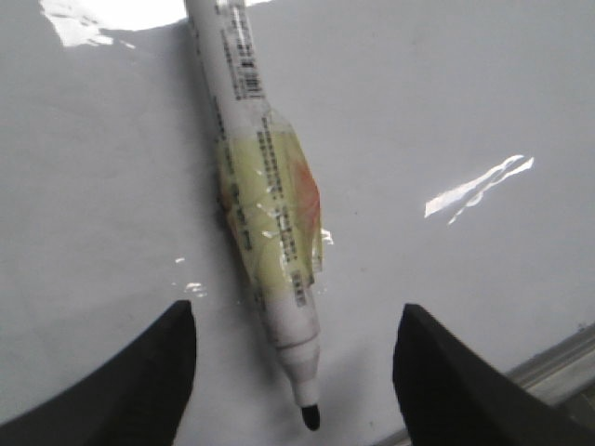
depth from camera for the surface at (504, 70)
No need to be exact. Approx. 19 centimetres.
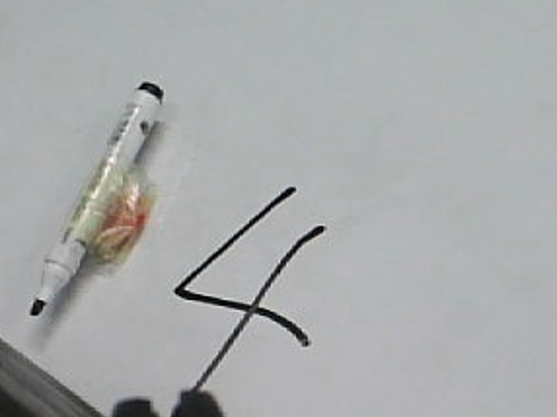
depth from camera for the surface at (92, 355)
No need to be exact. Approx. 42 centimetres.
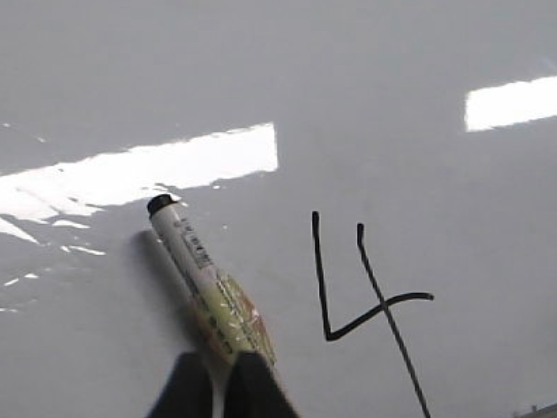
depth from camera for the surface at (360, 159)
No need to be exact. Approx. 41 centimetres.
